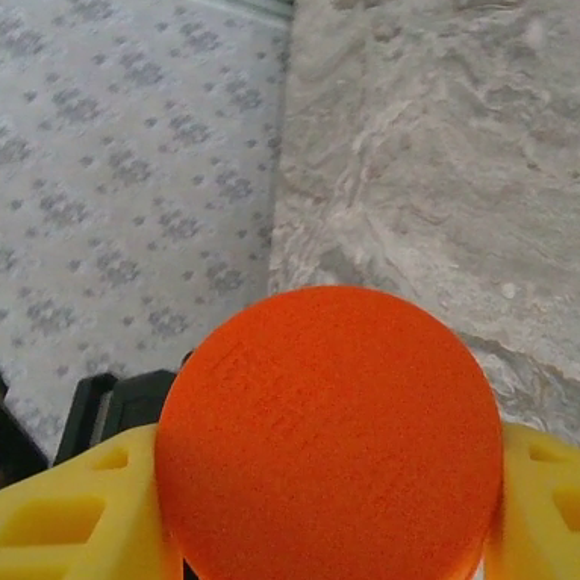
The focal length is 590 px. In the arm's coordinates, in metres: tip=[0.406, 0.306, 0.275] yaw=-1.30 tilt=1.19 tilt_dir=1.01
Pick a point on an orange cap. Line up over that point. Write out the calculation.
Orange cap: at (329, 441)
Going straight down, the gripper lands at: (328, 462)
Offset right in the image ≈ 0.011 m
Offset up in the image ≈ 0.003 m
Image right, in the arm's axes = (cos(yaw), sin(yaw)) = (cos(-1.30), sin(-1.30)) = (0.267, -0.964)
Image up, in the arm's axes = (-sin(yaw), cos(yaw)) = (0.964, 0.267)
Move = offset right × image right + offset up × image up = 0.011 × (0.267, -0.964) + 0.003 × (0.964, 0.267) = (0.006, -0.010) m
New position = tip + move = (0.406, 0.306) + (0.006, -0.010) = (0.412, 0.296) m
Distance to move = √(0.006² + (-0.010)²) = 0.012 m
Lined up before moving (within 0.02 m)? 0.012 < 0.02, so yes
